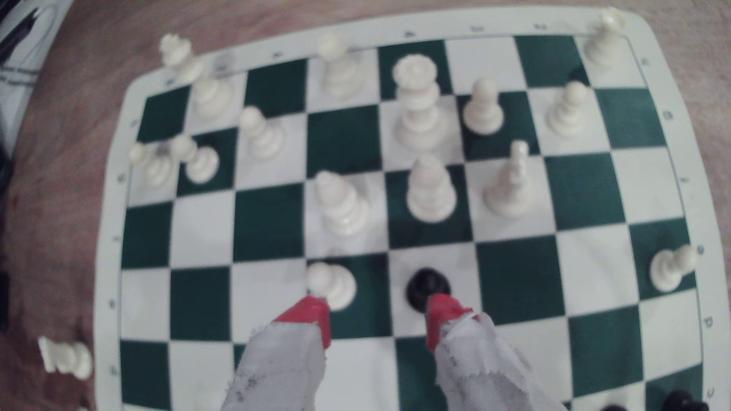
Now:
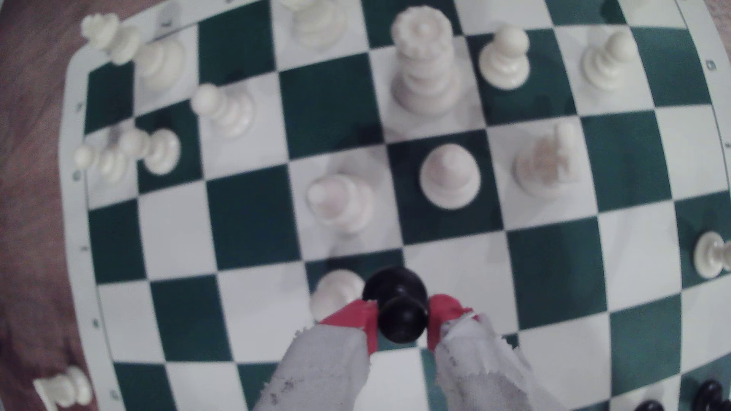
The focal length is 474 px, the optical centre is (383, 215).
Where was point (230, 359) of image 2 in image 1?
[228, 339]
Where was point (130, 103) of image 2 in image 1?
[181, 124]
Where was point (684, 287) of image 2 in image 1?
[641, 298]
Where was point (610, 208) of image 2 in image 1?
[568, 228]
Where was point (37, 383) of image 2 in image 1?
[43, 342]
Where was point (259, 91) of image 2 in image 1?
[290, 126]
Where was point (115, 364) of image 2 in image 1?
[122, 341]
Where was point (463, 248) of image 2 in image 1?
[439, 254]
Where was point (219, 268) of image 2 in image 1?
[234, 261]
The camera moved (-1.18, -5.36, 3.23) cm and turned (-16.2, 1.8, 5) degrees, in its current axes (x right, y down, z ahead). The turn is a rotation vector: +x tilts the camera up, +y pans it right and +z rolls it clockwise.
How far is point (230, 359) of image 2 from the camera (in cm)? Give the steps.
Match in image 1: (228, 339)
Lens distortion: too large to triangulate
Estimated depth ≈ 17.6 cm
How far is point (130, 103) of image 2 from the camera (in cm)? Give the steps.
Match in image 1: (181, 124)
Lens distortion: too large to triangulate
Estimated depth ≈ 18.7 cm
